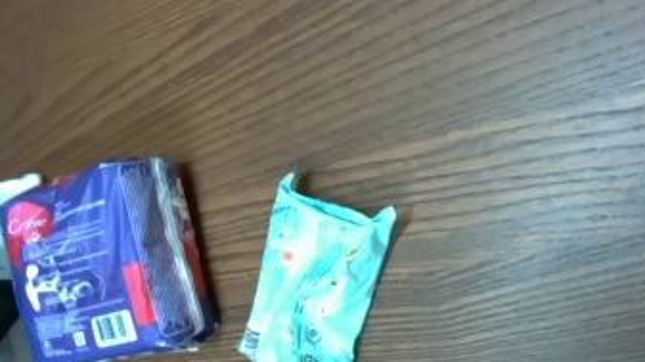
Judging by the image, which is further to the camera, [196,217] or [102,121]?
[102,121]

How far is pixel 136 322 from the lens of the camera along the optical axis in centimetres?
37.4

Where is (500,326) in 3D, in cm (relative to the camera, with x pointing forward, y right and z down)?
(32.5, 9.5, 7.8)

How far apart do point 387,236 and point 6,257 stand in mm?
290

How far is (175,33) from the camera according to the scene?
441mm

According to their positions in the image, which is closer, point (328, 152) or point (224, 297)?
point (328, 152)

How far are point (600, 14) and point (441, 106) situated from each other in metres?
0.092

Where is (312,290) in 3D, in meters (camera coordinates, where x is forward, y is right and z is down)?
(0.346, -0.005, 0.061)

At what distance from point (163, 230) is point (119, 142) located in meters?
0.103

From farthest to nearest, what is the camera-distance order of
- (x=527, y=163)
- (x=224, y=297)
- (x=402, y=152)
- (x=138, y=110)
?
(x=138, y=110), (x=224, y=297), (x=402, y=152), (x=527, y=163)

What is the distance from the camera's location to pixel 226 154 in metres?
0.415

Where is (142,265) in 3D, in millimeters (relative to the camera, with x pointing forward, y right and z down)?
(372, -107, 50)

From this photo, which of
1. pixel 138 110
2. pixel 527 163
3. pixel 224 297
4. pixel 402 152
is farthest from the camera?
pixel 138 110

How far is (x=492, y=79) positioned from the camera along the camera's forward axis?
33.5 centimetres

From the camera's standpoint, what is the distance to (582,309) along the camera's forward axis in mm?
307

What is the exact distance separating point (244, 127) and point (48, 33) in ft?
0.671

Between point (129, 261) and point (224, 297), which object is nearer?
point (129, 261)

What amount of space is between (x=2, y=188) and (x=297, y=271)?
0.857 feet

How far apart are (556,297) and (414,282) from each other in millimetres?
77

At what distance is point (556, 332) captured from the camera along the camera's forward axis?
312mm

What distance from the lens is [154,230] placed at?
386 millimetres

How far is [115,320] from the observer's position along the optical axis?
1.252 ft

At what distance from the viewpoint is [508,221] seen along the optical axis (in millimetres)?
327
